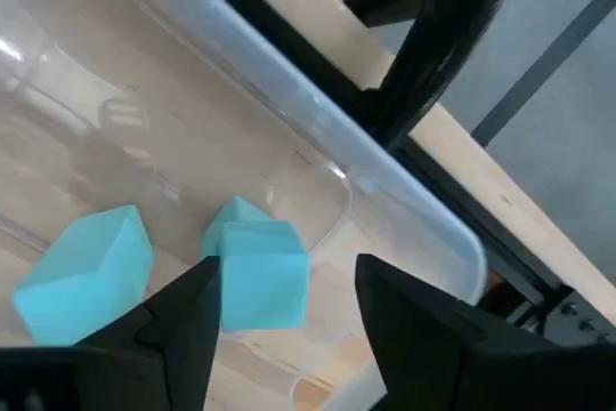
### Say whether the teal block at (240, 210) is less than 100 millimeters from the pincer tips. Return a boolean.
True

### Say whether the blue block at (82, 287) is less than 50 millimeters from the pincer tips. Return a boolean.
False

